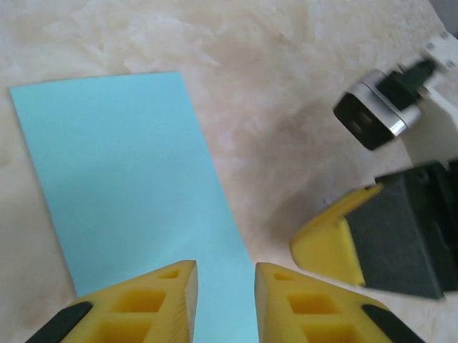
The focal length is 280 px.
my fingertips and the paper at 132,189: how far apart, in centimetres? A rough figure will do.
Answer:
Around 9 centimetres.
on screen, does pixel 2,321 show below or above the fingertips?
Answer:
Below.
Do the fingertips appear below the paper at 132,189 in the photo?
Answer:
Yes.
